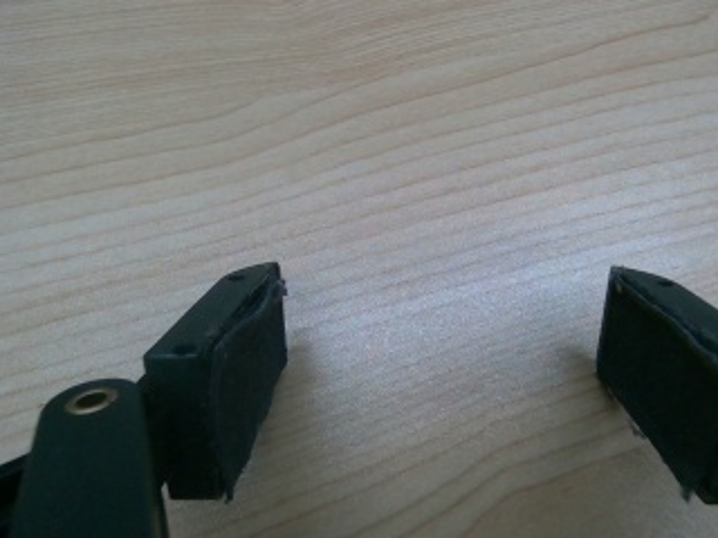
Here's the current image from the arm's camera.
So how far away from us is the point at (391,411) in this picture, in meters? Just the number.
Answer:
0.108
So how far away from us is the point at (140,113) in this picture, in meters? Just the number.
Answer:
0.151
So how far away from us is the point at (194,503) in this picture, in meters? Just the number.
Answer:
0.100
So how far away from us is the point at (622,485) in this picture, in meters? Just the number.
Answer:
0.098
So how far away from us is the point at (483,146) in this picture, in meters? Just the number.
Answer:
0.140
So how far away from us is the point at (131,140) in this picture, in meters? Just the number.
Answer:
0.146
